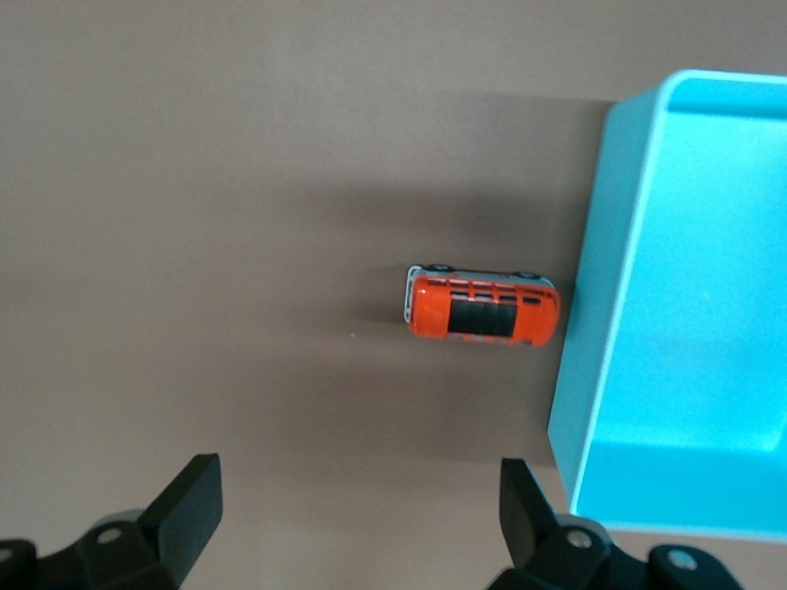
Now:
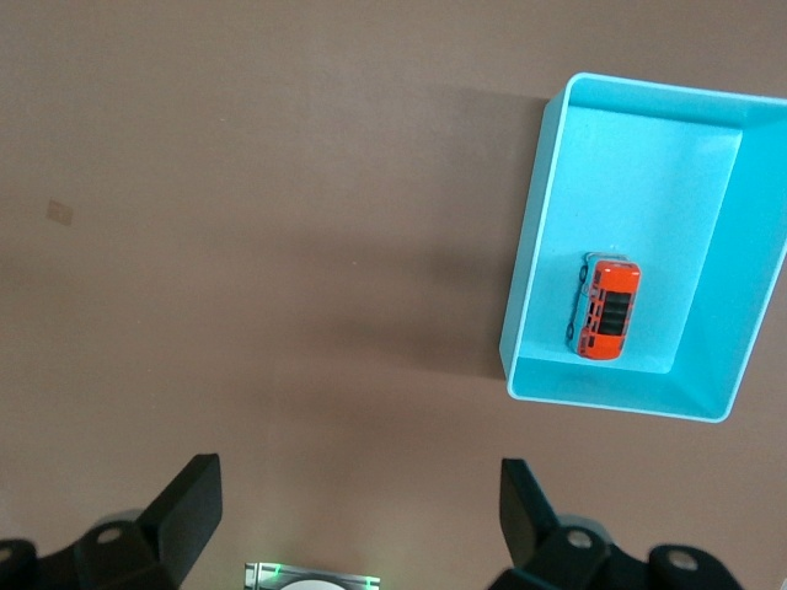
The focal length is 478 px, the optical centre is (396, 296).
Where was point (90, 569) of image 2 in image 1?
on the gripper
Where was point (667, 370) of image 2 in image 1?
[771, 448]
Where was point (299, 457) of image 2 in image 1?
[301, 562]
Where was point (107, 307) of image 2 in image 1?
[42, 401]
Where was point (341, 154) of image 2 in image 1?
[323, 192]
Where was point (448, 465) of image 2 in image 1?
[486, 565]
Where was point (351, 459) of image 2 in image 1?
[364, 562]
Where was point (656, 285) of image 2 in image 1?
[760, 342]
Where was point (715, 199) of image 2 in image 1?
out of view
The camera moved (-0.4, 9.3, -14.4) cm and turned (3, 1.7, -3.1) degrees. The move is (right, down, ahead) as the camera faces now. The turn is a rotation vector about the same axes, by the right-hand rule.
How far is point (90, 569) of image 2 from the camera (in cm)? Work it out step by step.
In image 1: it moves with the camera, so can't triangulate
Depth by eye ≈ 9.6 cm
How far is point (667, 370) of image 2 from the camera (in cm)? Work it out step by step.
In image 1: (771, 448)
Lens distortion: small
Corrected for the turn = (771, 448) rotated by (-3, -1.7, 3.1) degrees = (746, 492)
Disparity in y = 492 - 370 = 122 px
Pixels from centre = 492 - 296 = 196 px
Depth = (focal length * move down - pixels from centre * move ahead) / disparity = (478 * 9.3 - 196 * (-14.4)) / 122 = (4445.4 - (-2822.4)) / 122 = 7267.8 / 122 = 59.6 cm
